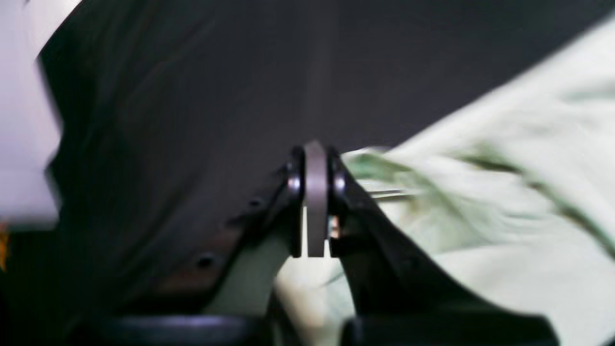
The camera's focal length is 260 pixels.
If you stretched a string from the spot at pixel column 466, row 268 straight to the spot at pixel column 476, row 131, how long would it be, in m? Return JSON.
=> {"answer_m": 0.105}
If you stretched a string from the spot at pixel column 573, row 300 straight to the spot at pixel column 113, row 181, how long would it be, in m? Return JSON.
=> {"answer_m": 0.494}
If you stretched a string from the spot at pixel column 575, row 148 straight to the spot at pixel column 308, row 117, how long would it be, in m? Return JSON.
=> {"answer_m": 0.201}
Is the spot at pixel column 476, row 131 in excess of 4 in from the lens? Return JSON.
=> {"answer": true}
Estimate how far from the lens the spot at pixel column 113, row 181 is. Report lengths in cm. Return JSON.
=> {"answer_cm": 35.6}
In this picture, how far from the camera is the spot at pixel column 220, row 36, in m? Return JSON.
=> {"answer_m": 0.302}
